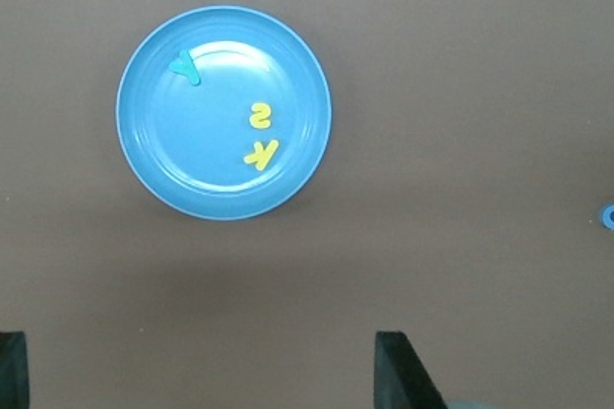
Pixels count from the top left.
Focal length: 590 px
Q: I need the distance from the fingertips to the blue plate at 224,96. [millimetres] A rough figure will do.
A: 403 millimetres.
